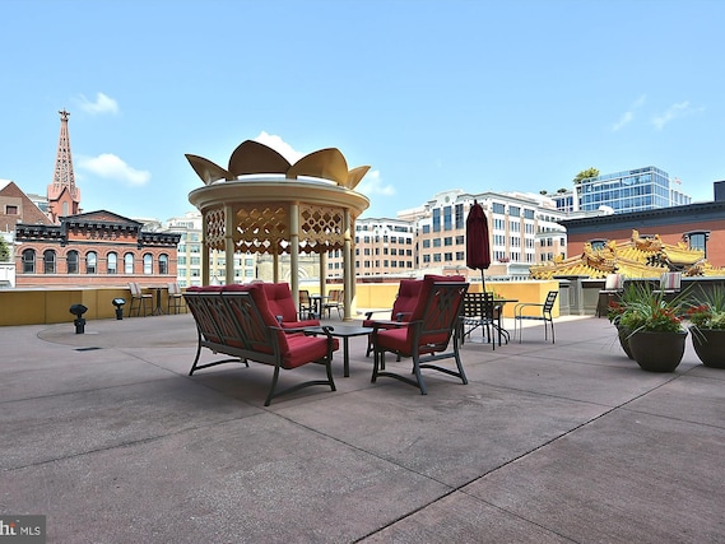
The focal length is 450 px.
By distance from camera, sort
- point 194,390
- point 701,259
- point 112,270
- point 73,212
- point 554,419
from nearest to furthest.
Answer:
point 554,419, point 194,390, point 701,259, point 112,270, point 73,212

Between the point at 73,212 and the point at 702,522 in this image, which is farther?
the point at 73,212

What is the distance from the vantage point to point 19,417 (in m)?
4.08

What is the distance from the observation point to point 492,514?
2273 millimetres

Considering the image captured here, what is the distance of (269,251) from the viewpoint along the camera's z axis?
62.7ft

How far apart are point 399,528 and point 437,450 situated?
1059mm

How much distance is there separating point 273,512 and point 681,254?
98.1 ft

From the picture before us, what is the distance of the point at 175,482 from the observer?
8.84 feet

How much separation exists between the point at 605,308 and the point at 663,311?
1004 centimetres

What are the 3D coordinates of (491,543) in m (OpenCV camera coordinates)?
(0.58, 1.23, 2.01)

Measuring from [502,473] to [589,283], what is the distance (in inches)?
603

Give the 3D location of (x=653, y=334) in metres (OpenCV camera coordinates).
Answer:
(3.77, 0.81, 5.76)

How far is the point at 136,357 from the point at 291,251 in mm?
7000

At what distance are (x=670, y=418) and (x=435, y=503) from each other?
2682 mm

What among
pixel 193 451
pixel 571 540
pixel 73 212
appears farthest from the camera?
pixel 73 212

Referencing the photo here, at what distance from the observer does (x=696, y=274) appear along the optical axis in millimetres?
22756

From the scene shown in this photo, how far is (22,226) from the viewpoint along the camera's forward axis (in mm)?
40025

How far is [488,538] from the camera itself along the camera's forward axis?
6.73 feet

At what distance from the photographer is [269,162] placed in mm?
14067

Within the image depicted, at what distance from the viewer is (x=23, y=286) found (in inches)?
1535

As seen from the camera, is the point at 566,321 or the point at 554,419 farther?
the point at 566,321

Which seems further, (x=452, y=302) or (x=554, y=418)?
(x=452, y=302)

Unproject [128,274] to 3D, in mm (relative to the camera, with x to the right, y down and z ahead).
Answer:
(-22992, 248, 43880)
